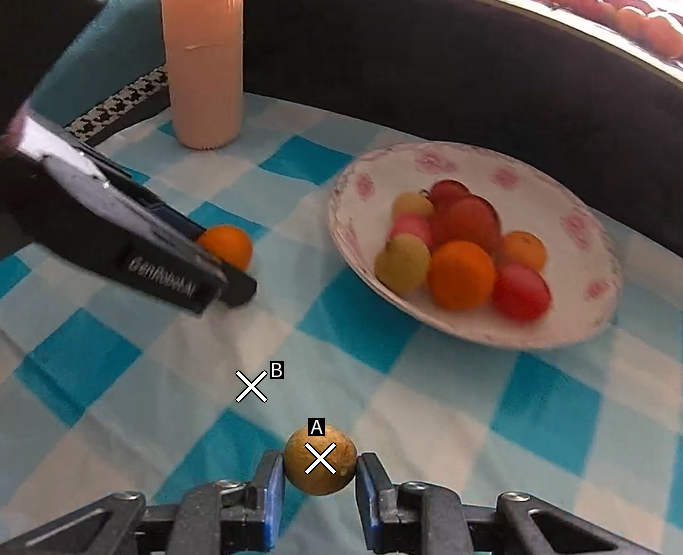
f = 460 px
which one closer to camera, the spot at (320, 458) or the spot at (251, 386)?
the spot at (320, 458)
